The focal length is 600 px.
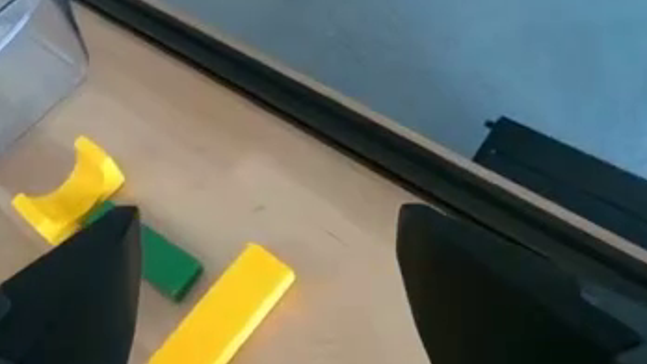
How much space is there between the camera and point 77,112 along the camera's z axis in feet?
1.31

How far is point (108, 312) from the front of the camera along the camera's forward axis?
0.263 feet

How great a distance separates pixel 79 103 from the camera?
403mm

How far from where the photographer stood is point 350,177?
0.36 metres

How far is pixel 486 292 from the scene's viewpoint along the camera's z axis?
8.3 centimetres

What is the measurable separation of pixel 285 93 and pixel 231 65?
4.5cm

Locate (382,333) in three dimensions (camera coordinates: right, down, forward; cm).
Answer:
(2.7, 7.4, 31.2)

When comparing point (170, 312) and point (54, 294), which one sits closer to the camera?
point (54, 294)

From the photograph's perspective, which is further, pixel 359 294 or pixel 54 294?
pixel 359 294

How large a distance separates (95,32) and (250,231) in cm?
21.6

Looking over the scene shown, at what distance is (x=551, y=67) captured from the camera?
1377mm

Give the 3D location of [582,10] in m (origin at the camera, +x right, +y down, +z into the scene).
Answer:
(0.585, -0.398, 1.455)

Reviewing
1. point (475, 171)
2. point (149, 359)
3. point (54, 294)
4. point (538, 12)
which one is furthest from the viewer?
point (538, 12)

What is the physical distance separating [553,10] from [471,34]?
0.637 ft

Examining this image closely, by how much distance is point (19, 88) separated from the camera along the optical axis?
1.160 feet

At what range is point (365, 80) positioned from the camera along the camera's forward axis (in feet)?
4.58

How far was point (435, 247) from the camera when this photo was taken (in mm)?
95

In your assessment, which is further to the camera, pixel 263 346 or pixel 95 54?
pixel 95 54

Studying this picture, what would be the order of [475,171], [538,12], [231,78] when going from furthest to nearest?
[538,12] → [231,78] → [475,171]

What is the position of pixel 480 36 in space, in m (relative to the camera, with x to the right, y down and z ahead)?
(0.355, -0.340, 1.437)

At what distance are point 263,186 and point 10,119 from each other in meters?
0.18

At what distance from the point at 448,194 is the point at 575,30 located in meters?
1.24

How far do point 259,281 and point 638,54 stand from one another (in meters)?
1.31
